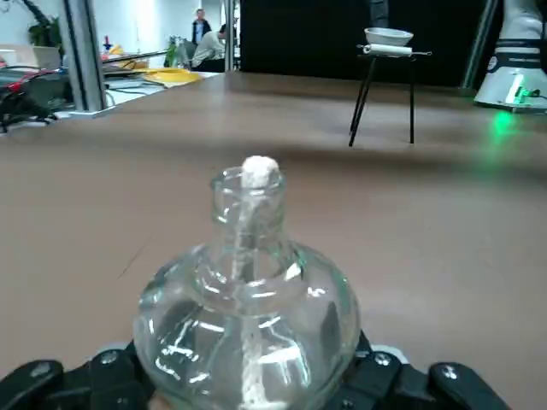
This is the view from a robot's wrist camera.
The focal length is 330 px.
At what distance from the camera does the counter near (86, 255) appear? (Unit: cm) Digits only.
21.5
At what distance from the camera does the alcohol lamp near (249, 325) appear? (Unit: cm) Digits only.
10.7
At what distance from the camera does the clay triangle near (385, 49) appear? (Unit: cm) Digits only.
44.5
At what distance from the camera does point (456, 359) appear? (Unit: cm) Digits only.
15.8
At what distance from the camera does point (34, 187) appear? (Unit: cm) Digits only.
30.3
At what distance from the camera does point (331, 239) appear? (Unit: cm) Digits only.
25.0
